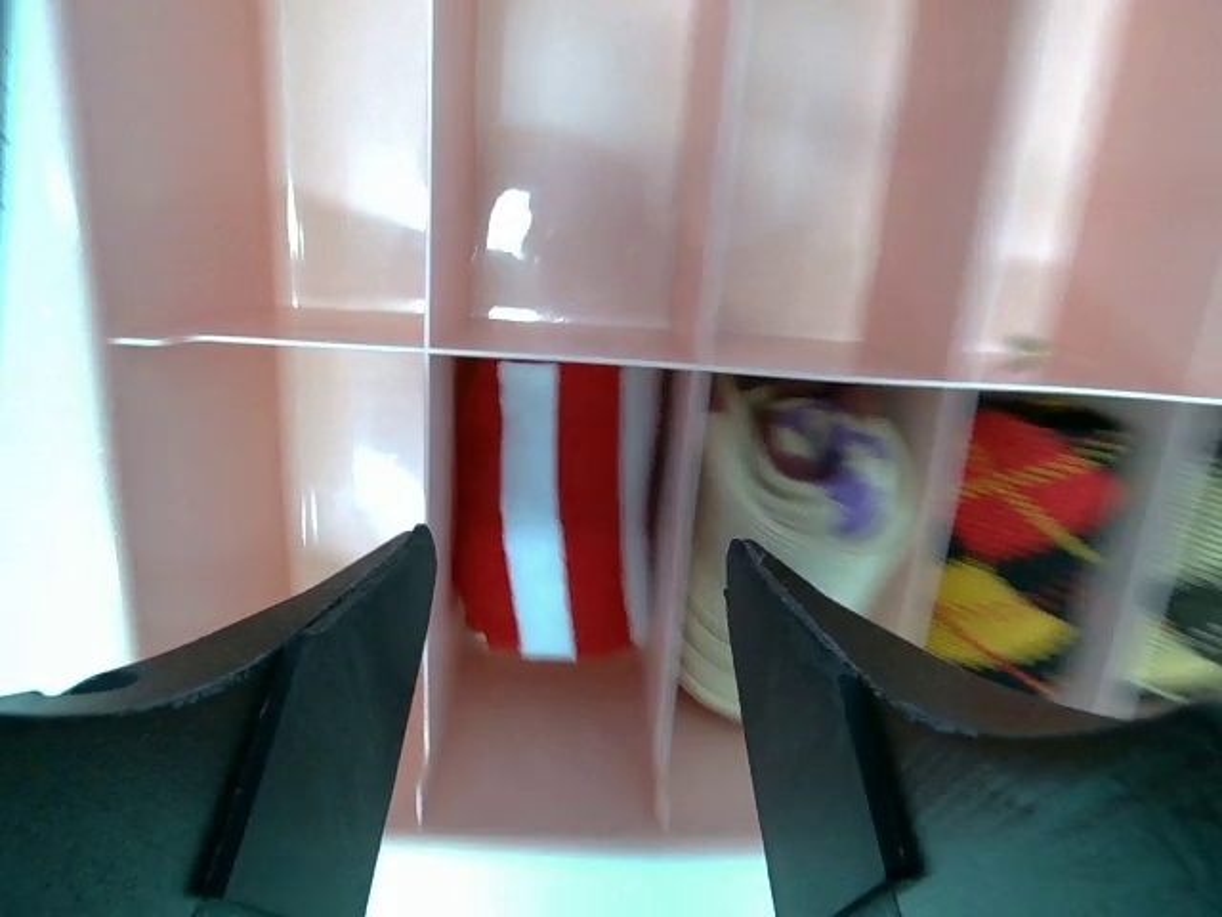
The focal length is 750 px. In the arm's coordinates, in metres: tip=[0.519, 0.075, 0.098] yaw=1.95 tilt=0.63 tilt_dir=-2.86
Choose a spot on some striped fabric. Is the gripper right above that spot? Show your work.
Striped fabric: pixel (554, 438)
Going straight down, the gripper lands at: (576, 509)
Offset right in the picture ≈ -0.005 m
Offset up in the picture ≈ 0.018 m
Picture right, in the arm's axes = (cos(yaw), sin(yaw)) = (cos(1.95), sin(1.95)) = (-0.370, 0.929)
Picture up, in the arm's axes = (-sin(yaw), cos(yaw)) = (-0.929, -0.370)
Move = offset right × picture right + offset up × picture up = -0.005 × (-0.370, 0.929) + 0.018 × (-0.929, -0.370) = (-0.015, -0.011) m
Target = tip + move = (0.519, 0.075) + (-0.015, -0.011) = (0.504, 0.064) m
Length of the move = √((-0.015)² + (-0.011)²) = 0.019 m
Lined up (within 0.02 m)? 0.019 < 0.02, so yes
